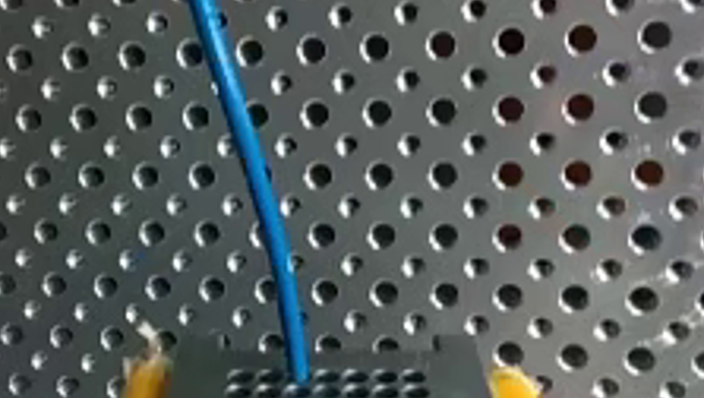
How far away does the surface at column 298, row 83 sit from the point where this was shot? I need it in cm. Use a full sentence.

The camera sees the surface at column 298, row 83 at a depth of 30.2 cm.

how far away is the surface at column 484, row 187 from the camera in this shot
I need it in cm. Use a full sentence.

The range from the camera to the surface at column 484, row 187 is 29.9 cm.

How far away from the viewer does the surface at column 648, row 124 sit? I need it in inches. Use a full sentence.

The estimated depth of the surface at column 648, row 124 from the camera is 11.2 in.

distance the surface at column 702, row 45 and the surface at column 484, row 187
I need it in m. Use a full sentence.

The estimated distance from the surface at column 484, row 187 to the surface at column 702, row 45 is 0.073 m.

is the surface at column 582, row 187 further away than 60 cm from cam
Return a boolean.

false

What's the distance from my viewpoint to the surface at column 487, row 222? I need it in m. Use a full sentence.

Along the camera's viewing axis, the surface at column 487, row 222 is 0.301 m out.

